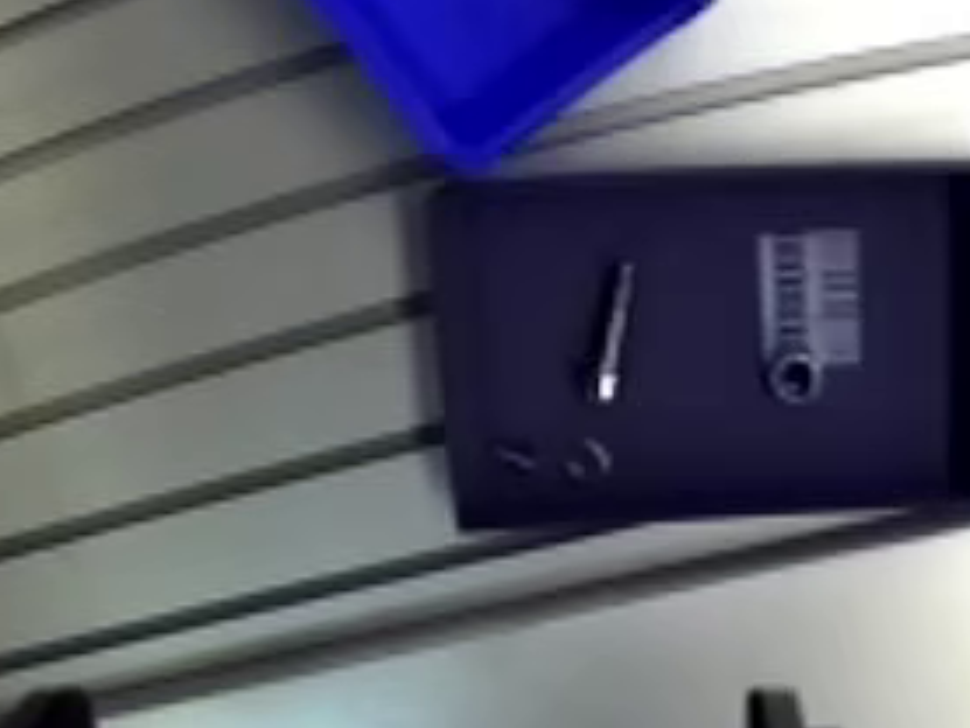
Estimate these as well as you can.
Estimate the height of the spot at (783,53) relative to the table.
Its height is 0 centimeters.
